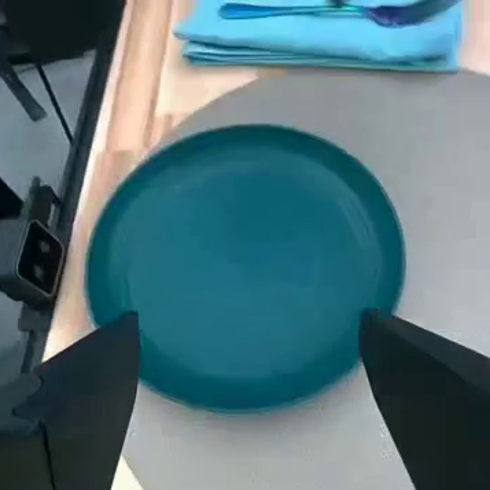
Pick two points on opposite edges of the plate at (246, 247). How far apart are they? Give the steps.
True size ≈ 19.7 cm
Edges: (159, 392), (327, 141)
Apparent size = sqrt((327 - 159)^2 + (392 - 141)^2) = 302 px
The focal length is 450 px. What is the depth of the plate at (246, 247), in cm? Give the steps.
Depth = focal length * true size / apparent size = 450 * 19.7 / 302 = 29.4 cm
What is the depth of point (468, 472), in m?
0.069
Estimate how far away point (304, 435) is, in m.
0.253
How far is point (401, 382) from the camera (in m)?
0.088
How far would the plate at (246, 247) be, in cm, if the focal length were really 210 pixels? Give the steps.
Depth = focal length * true size / apparent size = 210 * 19.7 / 302 = 13.7 cm
